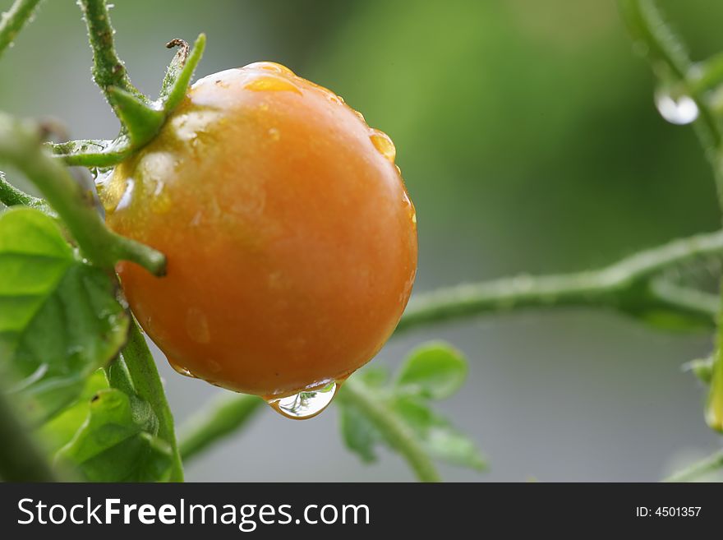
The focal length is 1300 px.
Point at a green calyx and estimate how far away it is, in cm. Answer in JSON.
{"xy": [135, 112], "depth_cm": 10.7}
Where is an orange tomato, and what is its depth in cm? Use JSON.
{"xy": [265, 233], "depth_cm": 10.3}
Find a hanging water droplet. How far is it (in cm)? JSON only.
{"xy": [305, 402], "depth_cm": 12.4}
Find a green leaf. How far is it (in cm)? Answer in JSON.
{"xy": [117, 442], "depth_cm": 10.9}
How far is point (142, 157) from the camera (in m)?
0.108
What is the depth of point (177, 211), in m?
0.104
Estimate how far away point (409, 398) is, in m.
0.176
